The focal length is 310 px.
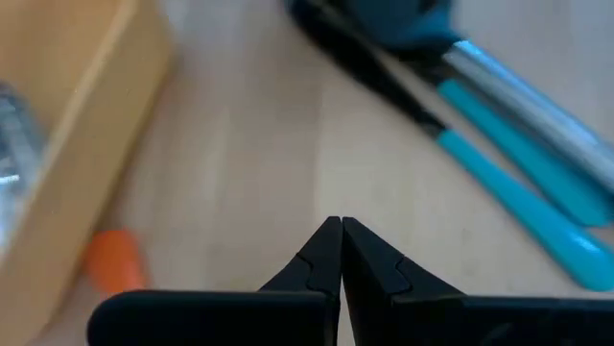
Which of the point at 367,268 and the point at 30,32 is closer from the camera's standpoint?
the point at 367,268

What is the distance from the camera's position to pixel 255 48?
0.178 metres

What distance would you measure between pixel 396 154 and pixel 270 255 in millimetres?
82

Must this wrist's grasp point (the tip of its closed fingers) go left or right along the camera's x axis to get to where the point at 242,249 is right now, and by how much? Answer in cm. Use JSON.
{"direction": "left", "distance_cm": 4.3}

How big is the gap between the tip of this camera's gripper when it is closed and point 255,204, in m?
0.060

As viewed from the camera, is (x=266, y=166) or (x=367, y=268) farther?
(x=266, y=166)

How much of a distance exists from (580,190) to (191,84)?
210mm

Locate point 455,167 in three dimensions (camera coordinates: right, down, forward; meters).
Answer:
(0.075, -0.004, 0.160)

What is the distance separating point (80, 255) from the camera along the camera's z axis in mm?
142

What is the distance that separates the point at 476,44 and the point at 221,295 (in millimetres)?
198

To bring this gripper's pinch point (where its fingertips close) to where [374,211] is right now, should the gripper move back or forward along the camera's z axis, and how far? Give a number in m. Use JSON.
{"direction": "forward", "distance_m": 0.045}

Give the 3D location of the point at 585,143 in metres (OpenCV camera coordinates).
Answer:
(0.139, -0.016, 0.155)

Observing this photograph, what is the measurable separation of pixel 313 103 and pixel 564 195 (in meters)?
0.135

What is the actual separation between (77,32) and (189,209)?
0.414 ft

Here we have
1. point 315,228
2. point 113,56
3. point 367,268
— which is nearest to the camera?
point 367,268

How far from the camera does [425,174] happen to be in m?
0.160

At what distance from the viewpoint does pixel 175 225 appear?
15.3 centimetres

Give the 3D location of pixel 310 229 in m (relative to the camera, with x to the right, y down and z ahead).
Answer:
(0.000, 0.026, 0.153)

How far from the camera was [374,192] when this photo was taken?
0.158 meters

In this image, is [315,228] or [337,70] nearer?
[315,228]

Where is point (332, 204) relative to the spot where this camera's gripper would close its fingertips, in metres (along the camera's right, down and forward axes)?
(0.001, -0.005, 0.047)

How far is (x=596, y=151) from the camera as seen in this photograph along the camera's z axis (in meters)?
0.153

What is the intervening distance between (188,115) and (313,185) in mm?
78

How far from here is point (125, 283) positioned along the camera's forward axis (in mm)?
144

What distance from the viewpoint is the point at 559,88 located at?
0.562 feet

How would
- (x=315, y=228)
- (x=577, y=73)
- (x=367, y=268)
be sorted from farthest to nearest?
(x=577, y=73) > (x=315, y=228) > (x=367, y=268)

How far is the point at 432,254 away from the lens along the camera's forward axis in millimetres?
150
